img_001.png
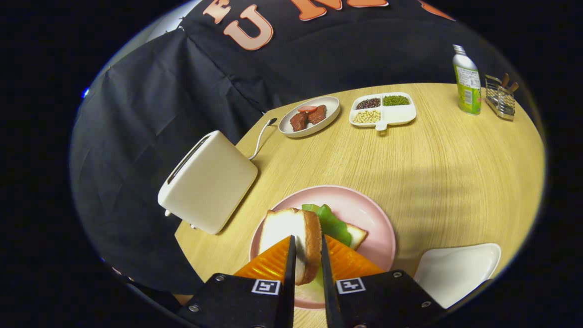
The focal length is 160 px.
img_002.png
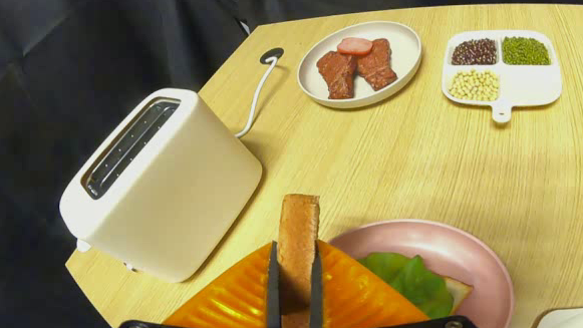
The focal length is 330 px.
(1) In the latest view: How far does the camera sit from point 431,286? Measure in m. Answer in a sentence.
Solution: The camera is 0.233m from point 431,286.
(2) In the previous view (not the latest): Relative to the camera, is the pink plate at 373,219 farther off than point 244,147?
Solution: Nope
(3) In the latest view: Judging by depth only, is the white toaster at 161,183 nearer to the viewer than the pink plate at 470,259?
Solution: Nope
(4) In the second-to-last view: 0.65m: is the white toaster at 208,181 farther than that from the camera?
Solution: Nope
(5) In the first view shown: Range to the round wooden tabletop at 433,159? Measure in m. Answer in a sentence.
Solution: Its depth is about 0.185m.
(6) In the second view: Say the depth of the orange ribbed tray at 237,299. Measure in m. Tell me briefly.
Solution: Roughly 0.101m from the viewpoint.
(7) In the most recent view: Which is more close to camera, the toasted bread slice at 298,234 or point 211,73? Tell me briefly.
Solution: The toasted bread slice at 298,234.
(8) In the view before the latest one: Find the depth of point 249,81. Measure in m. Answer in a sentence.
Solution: It's about 0.929m away.
